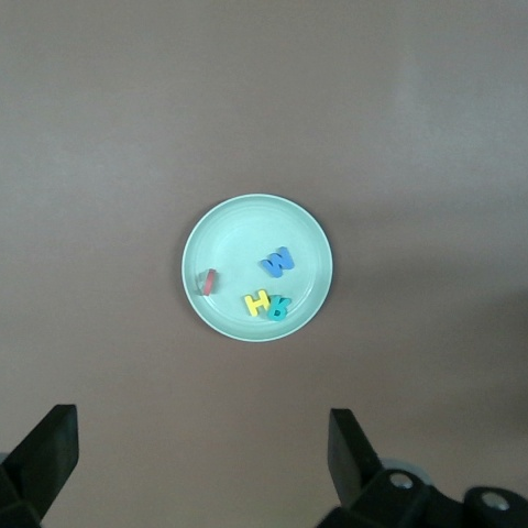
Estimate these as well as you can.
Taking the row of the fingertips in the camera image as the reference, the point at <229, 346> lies above it.
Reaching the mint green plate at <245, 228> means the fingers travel 3 centimeters right, 8 centimeters up and 42 centimeters forward.
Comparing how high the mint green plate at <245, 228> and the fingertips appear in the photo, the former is higher.
